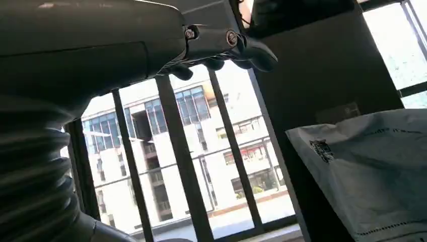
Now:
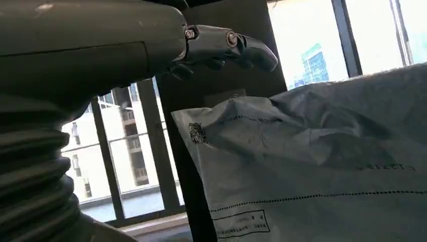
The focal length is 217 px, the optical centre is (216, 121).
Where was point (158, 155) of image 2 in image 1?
[188, 185]
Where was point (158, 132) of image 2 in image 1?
[187, 163]
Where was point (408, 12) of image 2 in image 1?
out of view
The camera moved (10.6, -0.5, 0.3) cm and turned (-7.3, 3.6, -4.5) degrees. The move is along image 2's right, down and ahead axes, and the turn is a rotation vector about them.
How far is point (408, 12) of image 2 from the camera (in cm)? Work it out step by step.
Match in image 1: out of view, so can't triangulate
Depth ≈ 172.1 cm
